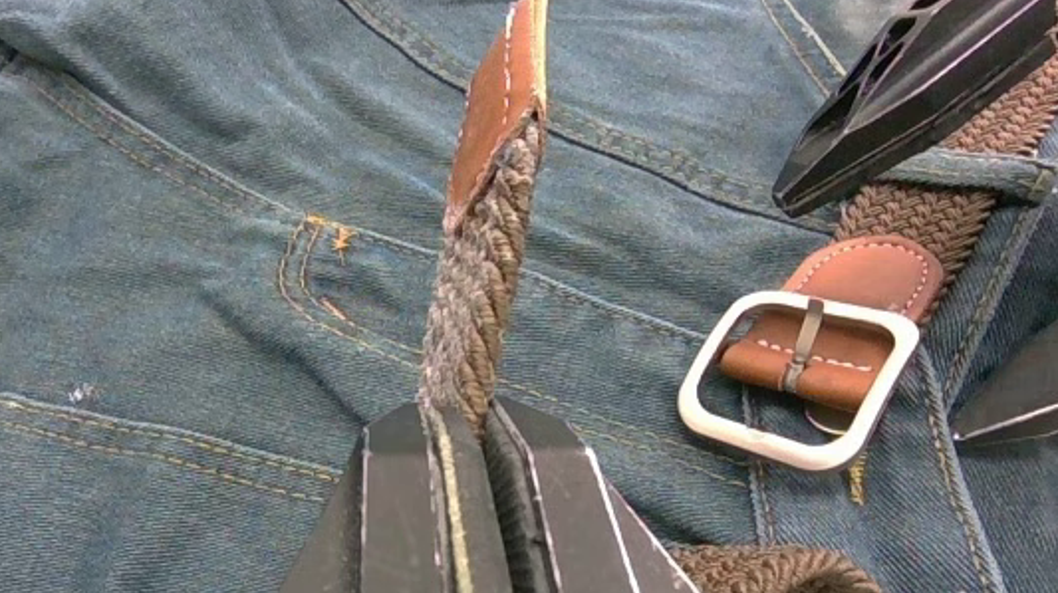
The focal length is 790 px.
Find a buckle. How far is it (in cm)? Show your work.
Pixel: (834, 455)
Endpoints: (705, 344), (886, 404)
Apparent size = √((886 − 705)² + (404 − 344)²) = 191 px
Actual size ≈ 4.3 cm
Depth = focal length × actual size / apparent size = 790 × 4.3 / 191 = 17.8 cm
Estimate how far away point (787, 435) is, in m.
0.190
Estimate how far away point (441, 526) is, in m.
0.068
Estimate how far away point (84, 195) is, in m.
0.255
